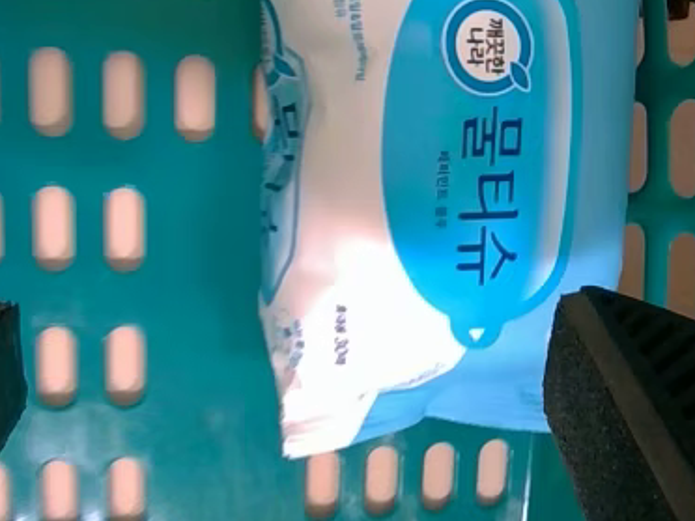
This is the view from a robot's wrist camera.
How much is the distance from the spot at pixel (331, 116) to the spot at pixel (391, 152), in cm?
=> about 1.5 cm
From the camera's point of view, is the spot at pixel (238, 27) more than 9 cm away? Answer yes or no.
=> yes
Of the spot at pixel (621, 467) and the spot at pixel (667, 198), is the latter farther from the camera? Answer yes or no.
=> yes
Find which of the spot at pixel (331, 116) and the spot at pixel (204, 365) lies farther from the camera.
=> the spot at pixel (204, 365)
What's the depth of the spot at pixel (391, 152) in this frame, in cm?
=> about 15.2 cm
